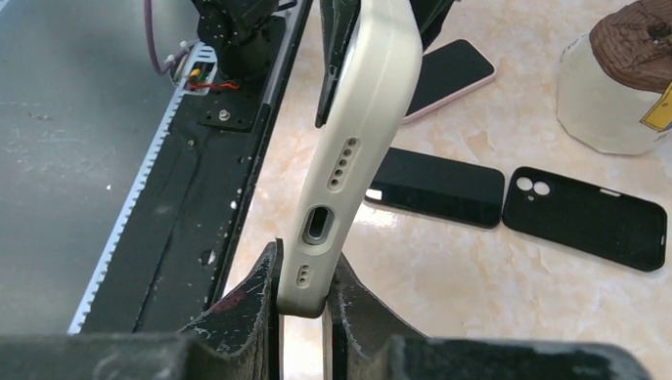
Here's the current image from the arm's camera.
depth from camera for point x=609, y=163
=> 18.9 inches
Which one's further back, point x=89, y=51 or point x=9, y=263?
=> Point x=89, y=51
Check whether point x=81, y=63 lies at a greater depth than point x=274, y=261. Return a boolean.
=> True
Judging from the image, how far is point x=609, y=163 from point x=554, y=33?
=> 8.1 inches
